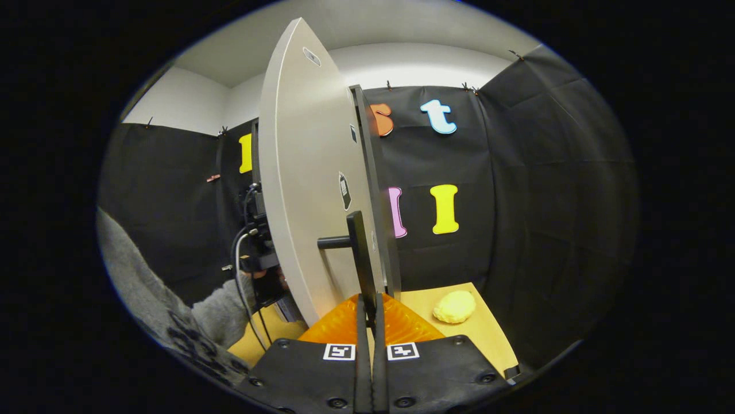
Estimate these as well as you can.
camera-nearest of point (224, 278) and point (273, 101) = point (273, 101)
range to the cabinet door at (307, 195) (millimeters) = 118
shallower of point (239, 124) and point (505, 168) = point (505, 168)
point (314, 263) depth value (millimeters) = 115
